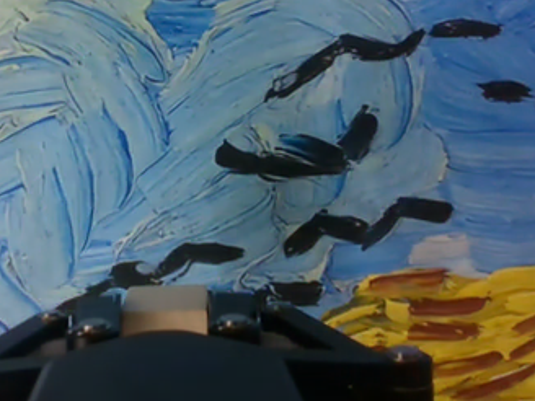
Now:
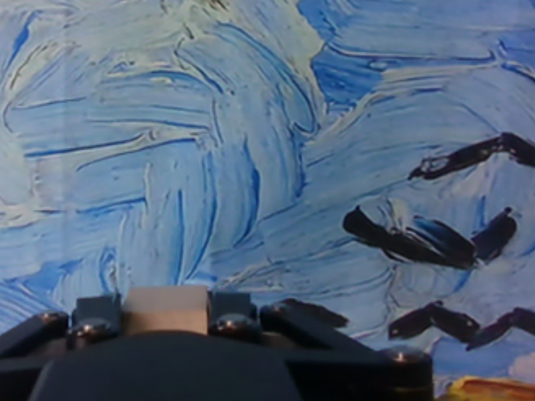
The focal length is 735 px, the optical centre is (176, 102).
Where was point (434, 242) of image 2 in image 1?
[304, 155]
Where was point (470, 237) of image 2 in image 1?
[336, 141]
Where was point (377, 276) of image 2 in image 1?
[260, 201]
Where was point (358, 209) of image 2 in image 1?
[225, 142]
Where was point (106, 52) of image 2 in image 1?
out of view
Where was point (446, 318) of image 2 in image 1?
[334, 225]
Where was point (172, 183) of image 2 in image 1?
[44, 163]
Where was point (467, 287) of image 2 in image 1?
[346, 190]
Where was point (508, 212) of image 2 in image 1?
[365, 109]
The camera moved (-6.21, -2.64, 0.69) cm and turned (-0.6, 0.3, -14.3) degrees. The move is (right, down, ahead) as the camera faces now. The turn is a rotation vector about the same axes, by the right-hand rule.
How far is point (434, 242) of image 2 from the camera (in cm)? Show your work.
Same point in image 1: (304, 155)
Lens distortion: small
Corrected for the turn = (304, 155) rotated by (0.6, -0.3, 14.3) degrees = (284, 177)
Parallax in x = 284 - 434 = -150 px
Pixels from centre = 284 - 176 = 108 px
Depth = (focal length × move right - pixels from centre × move ahead) / parallax = (735 × (-6.21) - 108 × 0.69) / (-150) = (-4564.35 - 74.52) / (-150) = -4638.87 / (-150) = 30.9 cm
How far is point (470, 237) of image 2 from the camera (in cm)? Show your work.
Same point in image 1: (336, 141)
Lens distortion: small
Corrected for the turn = (336, 141) rotated by (0.6, -0.3, 14.3) degrees = (318, 171)
Parallax in x = 318 - 470 = -152 px
Pixels from centre = 318 - 176 = 142 px
Depth = (focal length × move right - pixels from centre × move ahead) / parallax = (735 × (-6.21) - 142 × 0.69) / (-152) = (-4564.35 - 97.98) / (-152) = -4662.33 / (-152) = 30.7 cm
